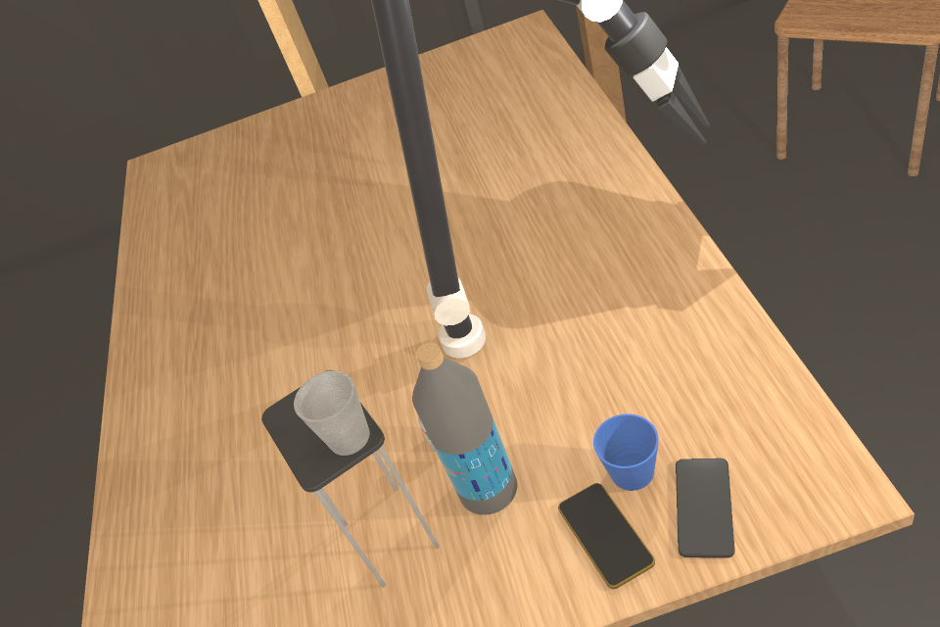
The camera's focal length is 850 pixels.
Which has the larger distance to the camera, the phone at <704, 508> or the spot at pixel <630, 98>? The spot at pixel <630, 98>
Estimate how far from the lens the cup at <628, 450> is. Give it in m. 1.21 m
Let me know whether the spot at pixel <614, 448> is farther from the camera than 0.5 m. Yes
